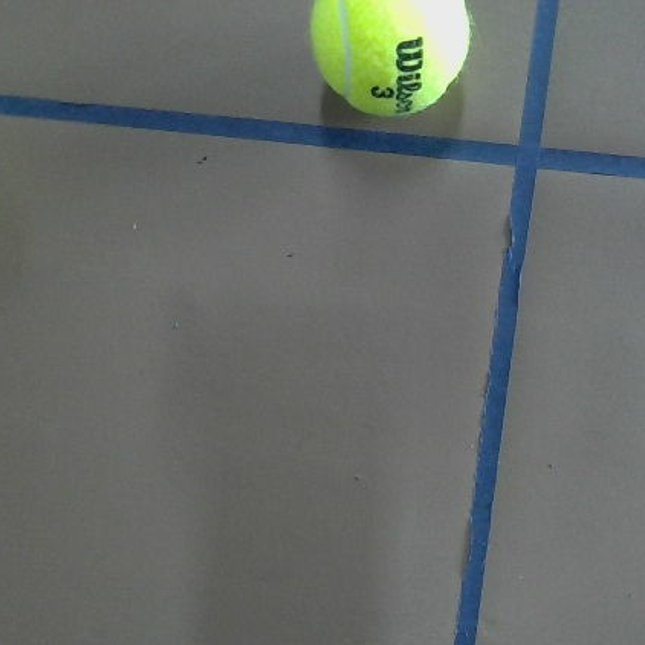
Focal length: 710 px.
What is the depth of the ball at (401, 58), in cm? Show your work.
True size ≈ 6.4 cm
Edge pixels: (315, 58), (465, 58)
Size in pixels = 465 - 315 = 150 px
Depth = focal length × true size / size in pixels = 710 × 6.4 / 150 = 30.3 cm
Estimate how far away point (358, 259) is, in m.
0.350
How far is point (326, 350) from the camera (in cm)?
35.2
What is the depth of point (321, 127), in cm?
35.0
